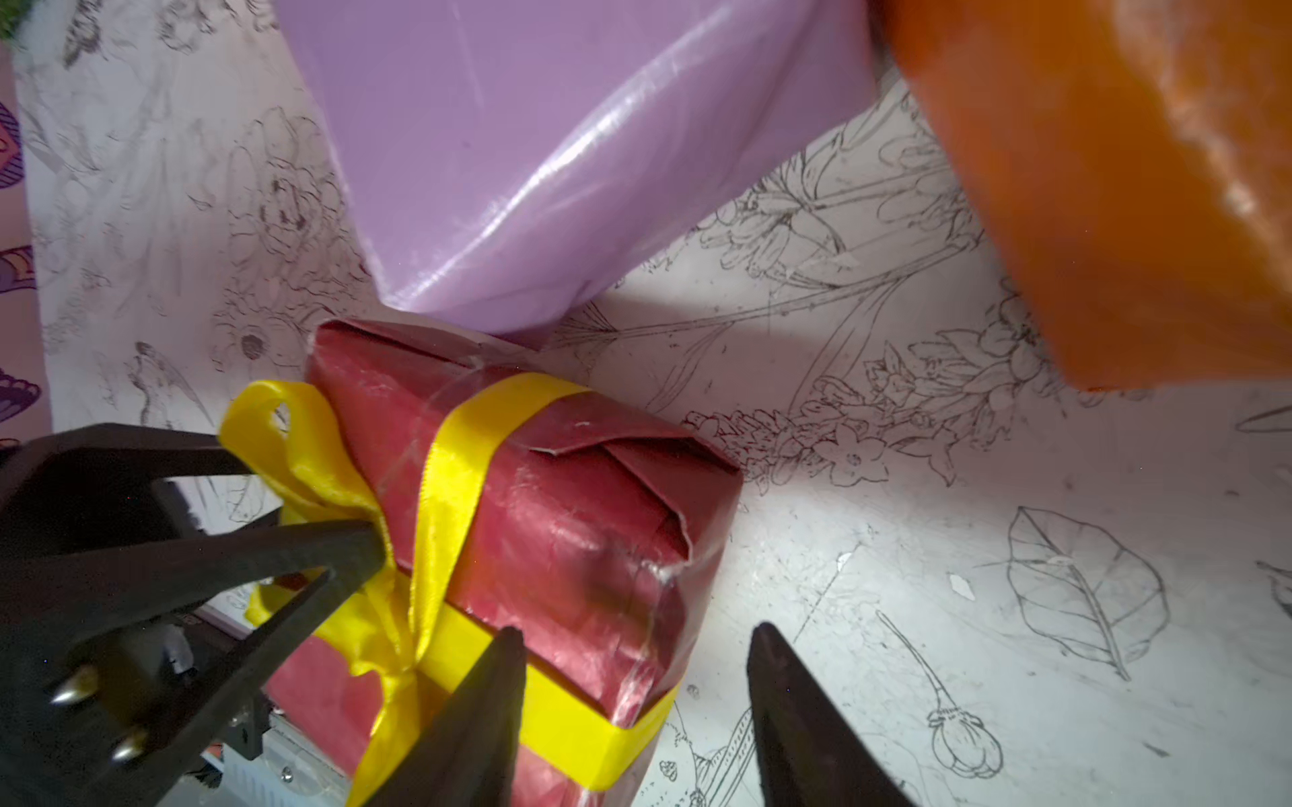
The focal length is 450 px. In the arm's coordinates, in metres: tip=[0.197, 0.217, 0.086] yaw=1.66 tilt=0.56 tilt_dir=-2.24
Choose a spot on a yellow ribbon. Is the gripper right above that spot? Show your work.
Yellow ribbon: at (392, 631)
Spot straight below the gripper: (649, 636)
Gap right in the image ≈ -0.079 m
Gap up in the image ≈ -0.018 m
Image right, in the arm's axes = (cos(yaw), sin(yaw)) = (cos(1.66), sin(1.66)) = (-0.089, 0.996)
Image up, in the arm's axes = (-sin(yaw), cos(yaw)) = (-0.996, -0.089)
Move = gap right × image right + gap up × image up = -0.079 × (-0.089, 0.996) + (-0.018) × (-0.996, -0.089) = (0.025, -0.077) m
Goal = tip + move = (0.197, 0.217) + (0.025, -0.077) = (0.222, 0.140) m
Distance to move = √(0.025² + (-0.077)²) = 0.081 m
Lined up (within 0.02 m)? 0.081 ≥ 0.02, so no
